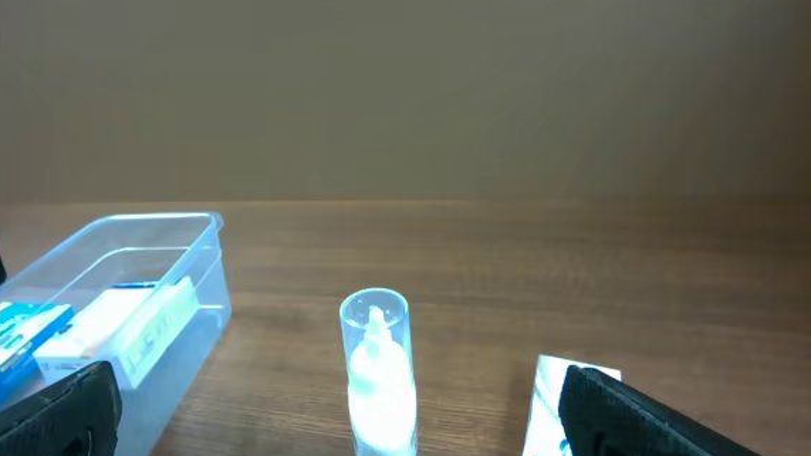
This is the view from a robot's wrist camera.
direction to move the bottle at pixel x=379, y=389 to reach the container at pixel x=155, y=247, left or right: left
toward the container at pixel x=155, y=247, the camera-relative depth direction for the bottle at pixel x=379, y=389: farther
Vertical direction of the bottle at pixel x=379, y=389 from the container at pixel x=155, y=247 in the frame: down
